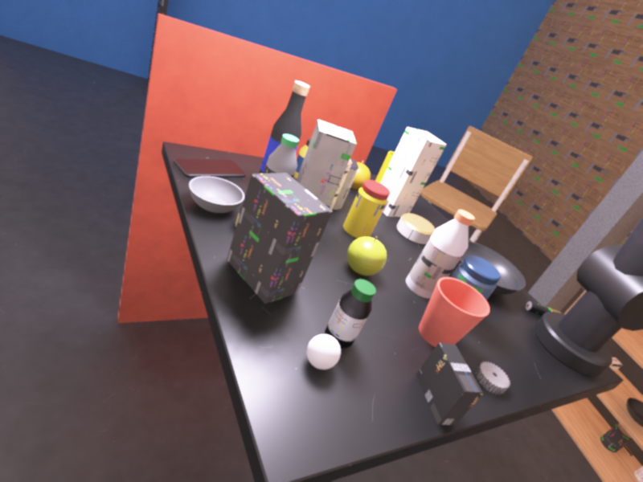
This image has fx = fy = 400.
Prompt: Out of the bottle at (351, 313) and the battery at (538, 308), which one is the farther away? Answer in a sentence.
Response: Given the bottle at (351, 313) and the battery at (538, 308), the farther one from the lens is the battery.

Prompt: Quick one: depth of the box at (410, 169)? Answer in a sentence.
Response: In this image, the depth of the box at (410, 169) is roughly 92.9cm.

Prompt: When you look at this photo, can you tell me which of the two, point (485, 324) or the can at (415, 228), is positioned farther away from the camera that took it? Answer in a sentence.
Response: Seen from the camera, of point (485, 324) and the can at (415, 228) the further one is the can at (415, 228).

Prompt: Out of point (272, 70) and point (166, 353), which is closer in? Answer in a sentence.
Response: Between point (272, 70) and point (166, 353), the lens is nearest to point (272, 70).

